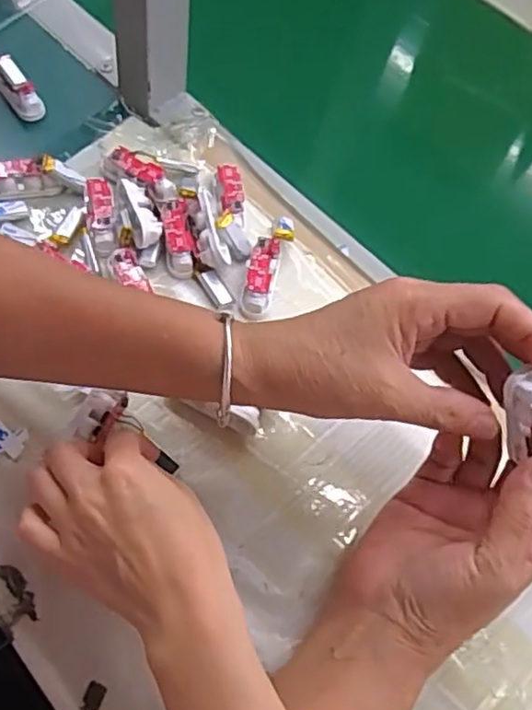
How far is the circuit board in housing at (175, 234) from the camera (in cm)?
46.8
